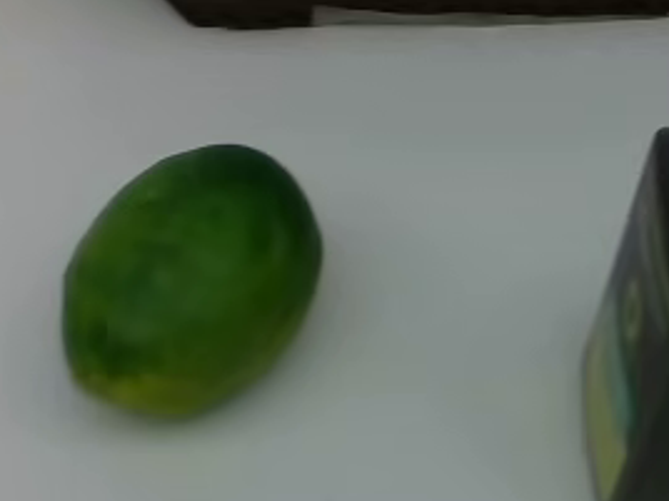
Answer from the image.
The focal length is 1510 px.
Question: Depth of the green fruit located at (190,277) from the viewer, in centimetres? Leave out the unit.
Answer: 38.8

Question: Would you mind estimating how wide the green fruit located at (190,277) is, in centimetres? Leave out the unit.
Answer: 8.1

